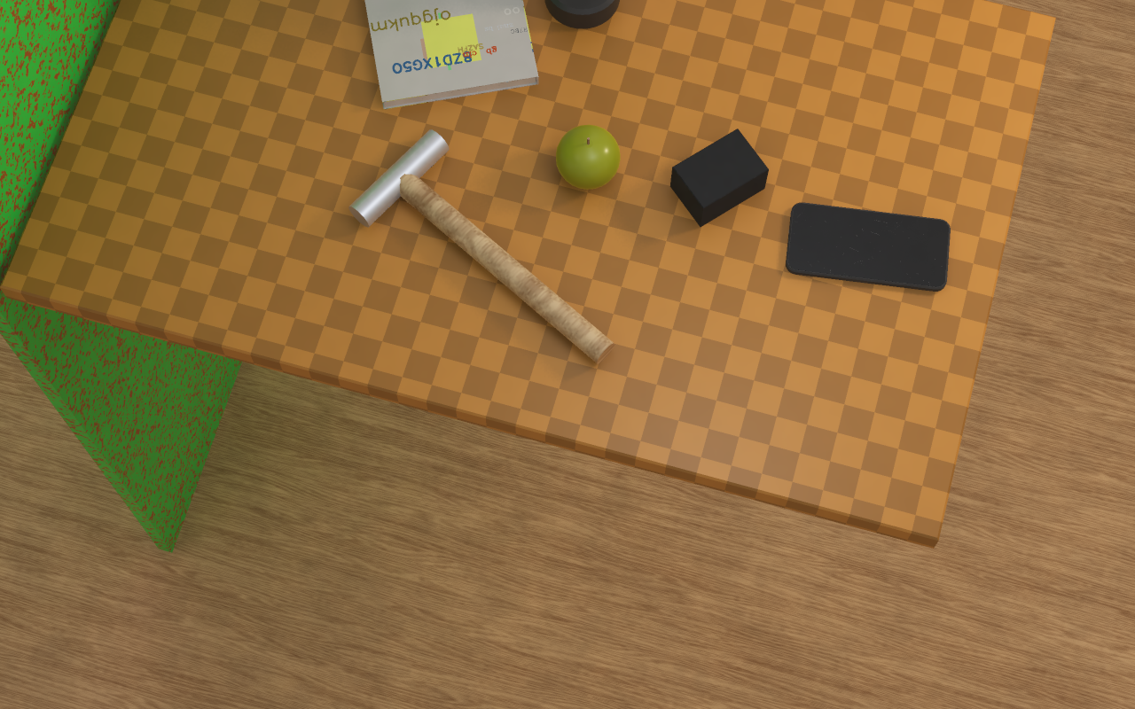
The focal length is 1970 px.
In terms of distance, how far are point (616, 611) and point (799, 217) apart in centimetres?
96.8

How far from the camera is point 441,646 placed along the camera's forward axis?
2.681 m

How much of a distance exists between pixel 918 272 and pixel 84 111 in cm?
81.9

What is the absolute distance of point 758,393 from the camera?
1.818 metres

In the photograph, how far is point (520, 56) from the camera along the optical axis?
6.318 ft

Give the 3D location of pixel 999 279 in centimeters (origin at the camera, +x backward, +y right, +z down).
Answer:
(-287.4, 63.1, -10.9)

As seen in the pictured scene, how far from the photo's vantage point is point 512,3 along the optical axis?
1946mm

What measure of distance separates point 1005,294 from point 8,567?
1.467m

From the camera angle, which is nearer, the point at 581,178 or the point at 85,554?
the point at 581,178

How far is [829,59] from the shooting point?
1943 mm

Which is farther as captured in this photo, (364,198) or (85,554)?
(85,554)

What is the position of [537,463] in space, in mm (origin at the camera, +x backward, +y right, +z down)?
(-2773, -42, 154)

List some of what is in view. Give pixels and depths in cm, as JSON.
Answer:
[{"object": "phone", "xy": [868, 246], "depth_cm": 186.2}, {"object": "hammer", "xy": [473, 241], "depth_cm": 184.5}]

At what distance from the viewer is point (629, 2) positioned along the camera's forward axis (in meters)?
1.966

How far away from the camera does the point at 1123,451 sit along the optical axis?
278.1 centimetres

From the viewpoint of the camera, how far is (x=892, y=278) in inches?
72.86

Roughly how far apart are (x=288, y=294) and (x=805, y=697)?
1120mm
